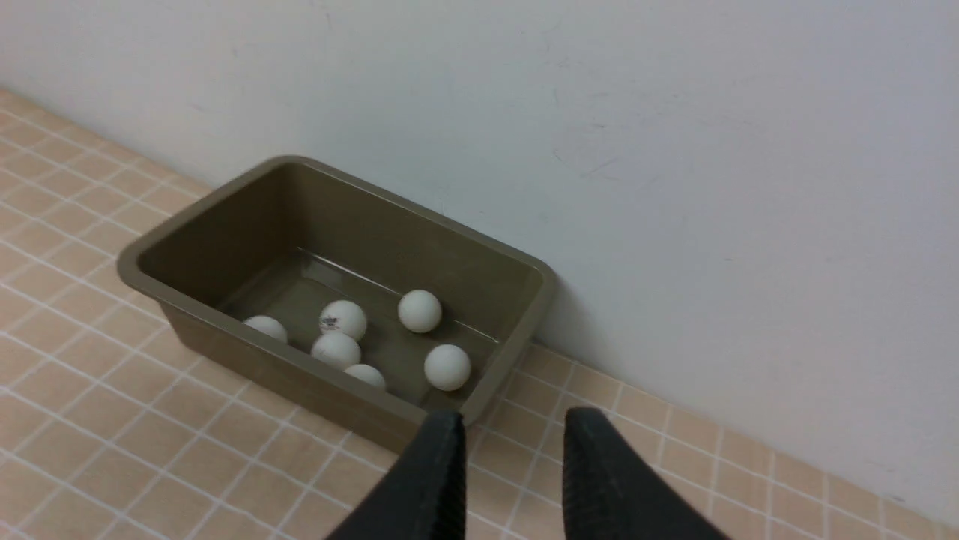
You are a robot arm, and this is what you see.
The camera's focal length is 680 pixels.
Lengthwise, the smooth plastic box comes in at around 30.6 cm.
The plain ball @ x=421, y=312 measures 4.0 cm across.
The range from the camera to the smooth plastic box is 69.7 cm.
